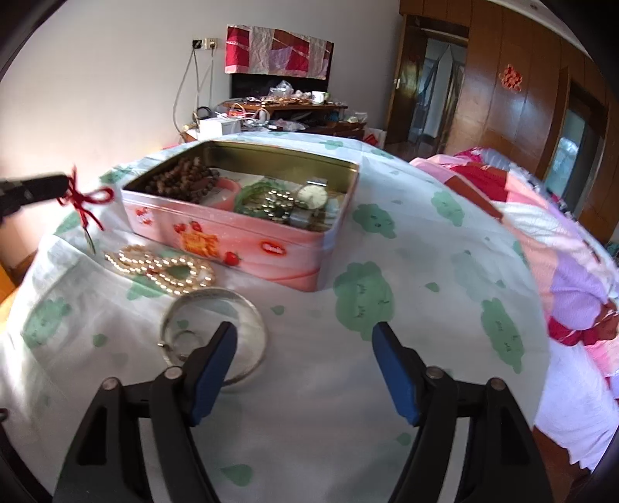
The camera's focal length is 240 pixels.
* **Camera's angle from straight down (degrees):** 52 deg
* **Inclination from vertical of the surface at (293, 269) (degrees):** 1 deg
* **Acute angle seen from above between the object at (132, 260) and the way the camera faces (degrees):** 84 deg
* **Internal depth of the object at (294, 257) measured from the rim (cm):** 4 cm
